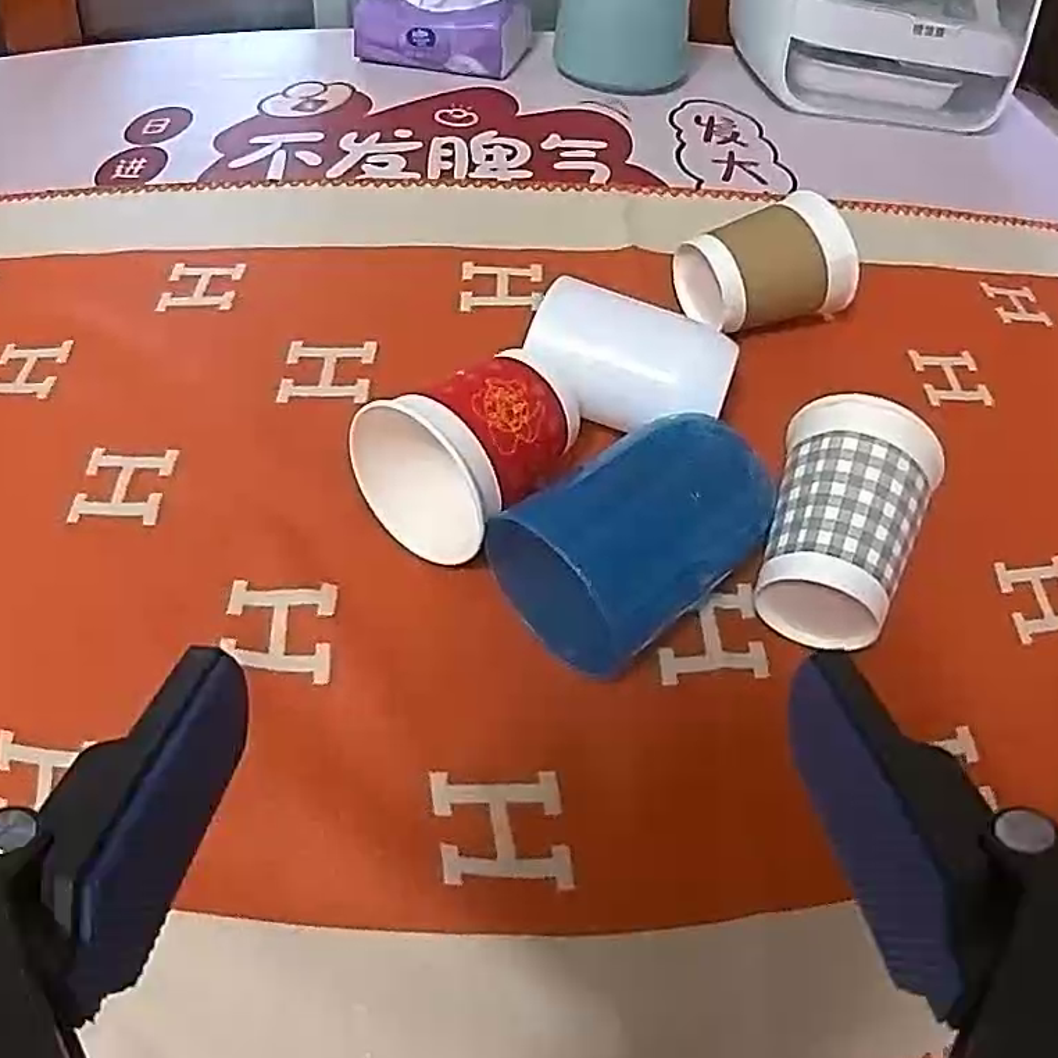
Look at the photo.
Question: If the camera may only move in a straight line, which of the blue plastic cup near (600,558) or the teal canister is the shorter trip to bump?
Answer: the blue plastic cup

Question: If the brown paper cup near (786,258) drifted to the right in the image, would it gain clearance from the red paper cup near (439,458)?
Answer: yes

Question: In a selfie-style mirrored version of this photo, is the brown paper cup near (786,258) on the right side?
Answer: no

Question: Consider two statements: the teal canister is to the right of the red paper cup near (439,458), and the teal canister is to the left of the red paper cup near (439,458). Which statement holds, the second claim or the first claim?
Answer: the first claim

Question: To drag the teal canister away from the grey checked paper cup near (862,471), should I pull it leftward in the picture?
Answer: yes

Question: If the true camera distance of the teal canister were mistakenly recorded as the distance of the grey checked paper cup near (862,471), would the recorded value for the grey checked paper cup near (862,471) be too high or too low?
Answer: too high

